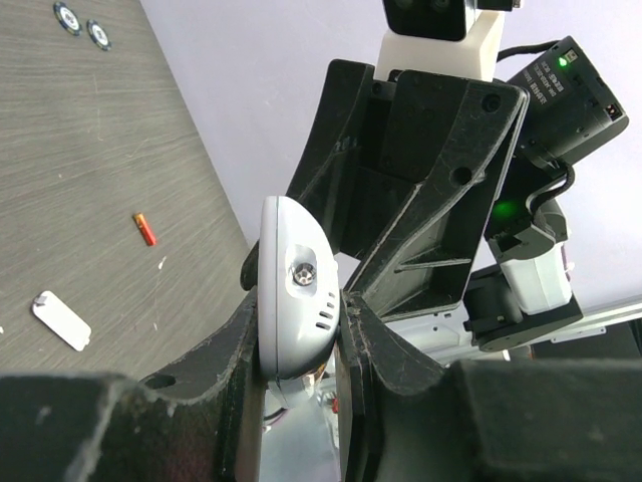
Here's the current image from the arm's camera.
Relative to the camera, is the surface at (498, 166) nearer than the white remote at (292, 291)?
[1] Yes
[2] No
2
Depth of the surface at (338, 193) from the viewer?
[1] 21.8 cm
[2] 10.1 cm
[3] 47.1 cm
1
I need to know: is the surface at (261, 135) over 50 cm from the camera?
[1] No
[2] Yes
2
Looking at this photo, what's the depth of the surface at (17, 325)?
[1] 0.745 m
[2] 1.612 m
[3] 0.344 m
3
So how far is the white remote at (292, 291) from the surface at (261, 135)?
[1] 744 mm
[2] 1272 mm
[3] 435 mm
1
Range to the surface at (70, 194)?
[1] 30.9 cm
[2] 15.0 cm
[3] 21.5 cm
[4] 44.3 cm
4
